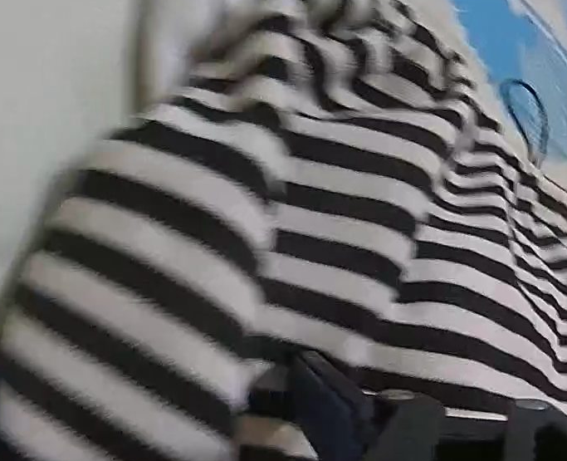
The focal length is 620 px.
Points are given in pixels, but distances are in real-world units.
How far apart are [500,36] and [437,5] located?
0.098 metres

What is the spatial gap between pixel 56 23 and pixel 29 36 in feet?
0.037

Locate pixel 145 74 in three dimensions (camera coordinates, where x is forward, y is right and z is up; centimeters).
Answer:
(19.7, -4.5, 5.2)

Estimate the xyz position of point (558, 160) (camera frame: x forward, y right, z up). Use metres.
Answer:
(0.479, 0.234, 0.055)

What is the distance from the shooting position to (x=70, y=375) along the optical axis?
0.425 ft

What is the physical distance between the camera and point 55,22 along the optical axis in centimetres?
17.8

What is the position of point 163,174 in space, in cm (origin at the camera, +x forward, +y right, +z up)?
(15.1, -3.0, 1.4)

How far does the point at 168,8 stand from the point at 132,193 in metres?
0.087

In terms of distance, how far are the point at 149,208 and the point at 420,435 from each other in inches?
3.40

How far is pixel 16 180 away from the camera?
16.1 cm

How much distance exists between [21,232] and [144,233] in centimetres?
4.3

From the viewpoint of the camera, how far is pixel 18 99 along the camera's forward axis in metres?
0.165

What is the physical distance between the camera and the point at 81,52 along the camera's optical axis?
0.601 feet

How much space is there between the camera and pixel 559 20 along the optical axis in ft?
1.933

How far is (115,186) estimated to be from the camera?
0.148m

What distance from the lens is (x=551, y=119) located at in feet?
1.603

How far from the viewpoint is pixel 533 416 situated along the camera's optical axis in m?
0.093
